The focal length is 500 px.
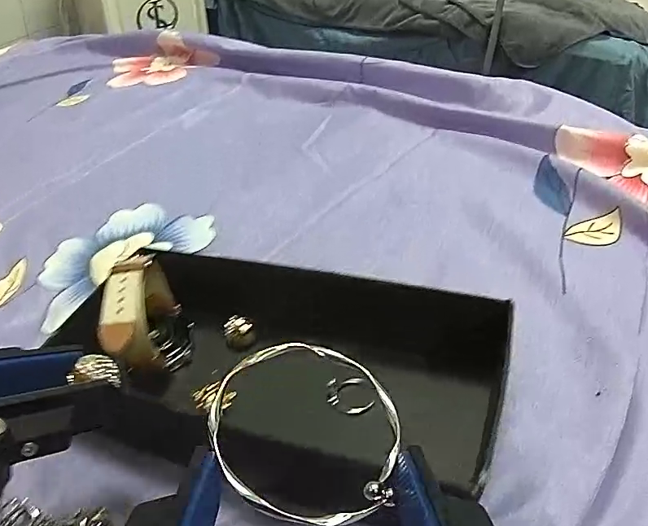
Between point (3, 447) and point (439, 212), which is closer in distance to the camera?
point (3, 447)

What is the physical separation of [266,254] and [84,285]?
123 mm

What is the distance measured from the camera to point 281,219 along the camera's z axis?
1.134 ft

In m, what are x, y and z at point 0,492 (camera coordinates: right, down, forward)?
(-0.079, 0.053, 0.094)

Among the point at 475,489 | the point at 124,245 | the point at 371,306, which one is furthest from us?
the point at 124,245

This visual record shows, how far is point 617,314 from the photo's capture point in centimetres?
23.9

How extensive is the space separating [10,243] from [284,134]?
257mm

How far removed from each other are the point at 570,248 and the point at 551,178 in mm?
80

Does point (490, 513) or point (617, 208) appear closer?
point (490, 513)

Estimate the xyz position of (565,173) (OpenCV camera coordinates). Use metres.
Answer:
(0.178, -0.070, 0.338)

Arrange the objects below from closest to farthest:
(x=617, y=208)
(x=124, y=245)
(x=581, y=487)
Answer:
(x=581, y=487) → (x=617, y=208) → (x=124, y=245)

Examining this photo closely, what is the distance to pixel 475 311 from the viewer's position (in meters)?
0.208

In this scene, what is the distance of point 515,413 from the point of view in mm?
199

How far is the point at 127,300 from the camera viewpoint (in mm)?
205

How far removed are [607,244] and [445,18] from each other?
71.3 centimetres

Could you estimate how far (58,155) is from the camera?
46.2 centimetres

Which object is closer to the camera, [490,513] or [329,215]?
[490,513]

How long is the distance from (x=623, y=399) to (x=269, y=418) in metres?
0.163

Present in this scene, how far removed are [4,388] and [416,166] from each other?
0.330 m

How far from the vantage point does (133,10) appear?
4.298 feet

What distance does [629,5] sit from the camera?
908mm

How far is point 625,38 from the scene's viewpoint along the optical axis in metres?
0.762

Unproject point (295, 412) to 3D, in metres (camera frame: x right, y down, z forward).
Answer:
(-0.013, 0.066, 0.215)
